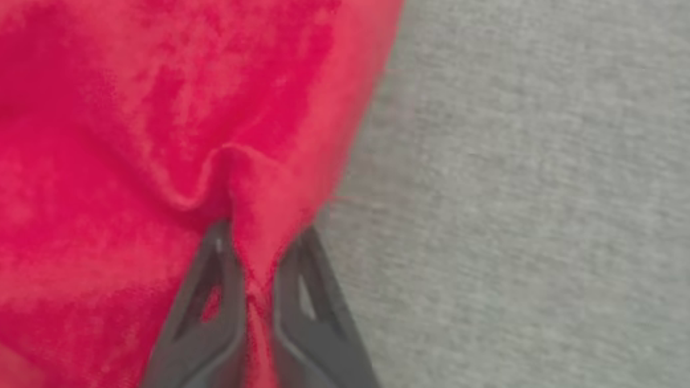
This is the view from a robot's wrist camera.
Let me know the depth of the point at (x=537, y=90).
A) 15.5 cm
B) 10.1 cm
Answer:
A
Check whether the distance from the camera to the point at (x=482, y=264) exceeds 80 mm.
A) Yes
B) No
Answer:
A
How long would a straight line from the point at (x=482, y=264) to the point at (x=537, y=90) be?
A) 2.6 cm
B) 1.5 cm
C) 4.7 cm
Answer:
C
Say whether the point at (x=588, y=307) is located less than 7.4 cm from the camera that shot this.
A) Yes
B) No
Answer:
B
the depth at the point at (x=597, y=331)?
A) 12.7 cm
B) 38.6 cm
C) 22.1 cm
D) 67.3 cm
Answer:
A
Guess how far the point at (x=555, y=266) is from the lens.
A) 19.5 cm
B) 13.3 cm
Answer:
B
